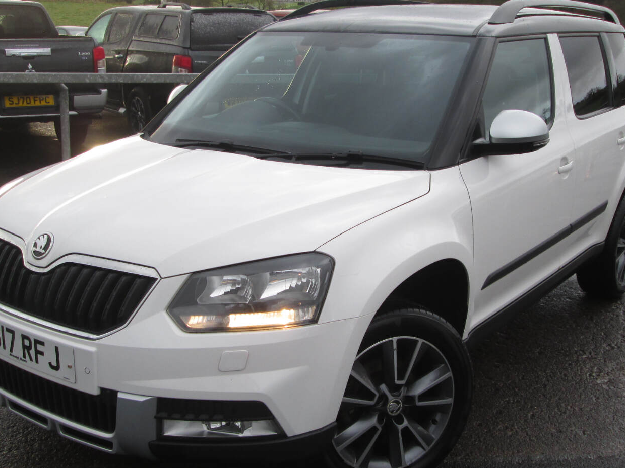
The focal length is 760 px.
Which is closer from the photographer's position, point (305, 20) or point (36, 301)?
point (36, 301)

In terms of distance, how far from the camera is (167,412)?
230 cm

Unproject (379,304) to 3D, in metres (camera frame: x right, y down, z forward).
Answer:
(0.22, 0.23, 2.52)

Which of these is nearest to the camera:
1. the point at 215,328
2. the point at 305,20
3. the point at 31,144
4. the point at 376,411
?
the point at 215,328

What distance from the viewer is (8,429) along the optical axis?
3.26 m

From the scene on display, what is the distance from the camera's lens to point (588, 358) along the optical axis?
13.8 ft

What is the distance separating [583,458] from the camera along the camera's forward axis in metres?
3.18

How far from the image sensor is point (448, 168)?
9.80 ft

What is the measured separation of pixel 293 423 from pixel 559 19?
110 inches

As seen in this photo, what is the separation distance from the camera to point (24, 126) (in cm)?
1267

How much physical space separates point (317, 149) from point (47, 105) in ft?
21.9

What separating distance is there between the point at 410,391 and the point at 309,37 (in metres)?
1.89

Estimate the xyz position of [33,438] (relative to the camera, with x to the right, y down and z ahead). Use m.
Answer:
(-1.18, 0.86, 3.20)

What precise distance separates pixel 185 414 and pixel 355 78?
181 cm

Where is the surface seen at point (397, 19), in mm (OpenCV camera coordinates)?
(409, -1034, 3701)

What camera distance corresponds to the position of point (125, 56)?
12.2 m

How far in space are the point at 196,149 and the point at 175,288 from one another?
1139 millimetres

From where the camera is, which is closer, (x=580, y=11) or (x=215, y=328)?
(x=215, y=328)

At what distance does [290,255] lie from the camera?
2.38m

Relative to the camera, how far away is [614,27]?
4.88 m

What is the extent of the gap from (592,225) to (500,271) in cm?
130

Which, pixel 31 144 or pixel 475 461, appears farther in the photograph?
pixel 31 144

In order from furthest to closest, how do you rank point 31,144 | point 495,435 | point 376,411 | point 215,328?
point 31,144 → point 495,435 → point 376,411 → point 215,328
